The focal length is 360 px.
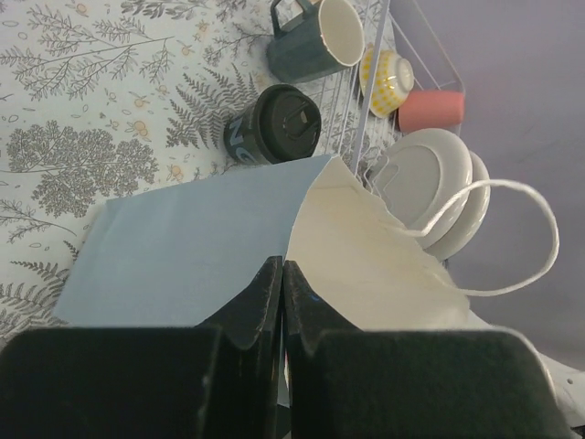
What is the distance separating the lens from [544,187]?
649mm

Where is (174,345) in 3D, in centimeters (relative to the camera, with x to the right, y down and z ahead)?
(-1.0, 1.1, 3.2)

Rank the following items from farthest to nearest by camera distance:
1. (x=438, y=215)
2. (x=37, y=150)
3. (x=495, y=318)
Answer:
(x=495, y=318) → (x=438, y=215) → (x=37, y=150)

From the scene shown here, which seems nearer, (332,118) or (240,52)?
(240,52)

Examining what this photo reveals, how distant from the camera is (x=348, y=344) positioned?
32mm

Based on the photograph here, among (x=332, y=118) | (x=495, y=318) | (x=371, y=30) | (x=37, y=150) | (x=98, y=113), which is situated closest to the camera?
(x=37, y=150)

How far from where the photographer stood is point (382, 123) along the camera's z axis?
66.8cm

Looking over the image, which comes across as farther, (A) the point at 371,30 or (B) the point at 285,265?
(A) the point at 371,30

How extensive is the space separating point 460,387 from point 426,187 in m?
0.515

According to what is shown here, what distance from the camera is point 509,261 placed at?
73.7 centimetres

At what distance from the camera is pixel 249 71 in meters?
0.473

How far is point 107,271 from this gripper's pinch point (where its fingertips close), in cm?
19.1

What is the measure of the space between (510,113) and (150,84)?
2.028ft

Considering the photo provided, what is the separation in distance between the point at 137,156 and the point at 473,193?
0.421m

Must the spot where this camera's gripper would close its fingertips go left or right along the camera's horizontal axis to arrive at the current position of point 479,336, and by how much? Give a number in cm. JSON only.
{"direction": "right", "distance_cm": 1.9}

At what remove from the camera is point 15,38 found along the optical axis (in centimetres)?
30.9

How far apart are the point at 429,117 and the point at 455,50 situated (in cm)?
15.4

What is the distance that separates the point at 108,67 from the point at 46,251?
7.48 inches

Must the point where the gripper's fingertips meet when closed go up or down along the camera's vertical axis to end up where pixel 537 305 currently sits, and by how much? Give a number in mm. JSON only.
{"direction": "down", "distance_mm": 150}

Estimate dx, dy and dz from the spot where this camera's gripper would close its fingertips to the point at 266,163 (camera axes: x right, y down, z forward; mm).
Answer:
(-20, -84, 249)

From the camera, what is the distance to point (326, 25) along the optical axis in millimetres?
432

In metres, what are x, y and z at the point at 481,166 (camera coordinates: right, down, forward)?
(0.271, -0.077, 0.493)

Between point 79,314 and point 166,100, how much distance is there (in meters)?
0.241

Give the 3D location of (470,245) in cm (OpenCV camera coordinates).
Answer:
(40.9, 5.0, 78.8)

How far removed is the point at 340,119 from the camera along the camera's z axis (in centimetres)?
59.3

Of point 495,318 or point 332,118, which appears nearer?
point 332,118

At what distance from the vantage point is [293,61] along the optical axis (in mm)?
454
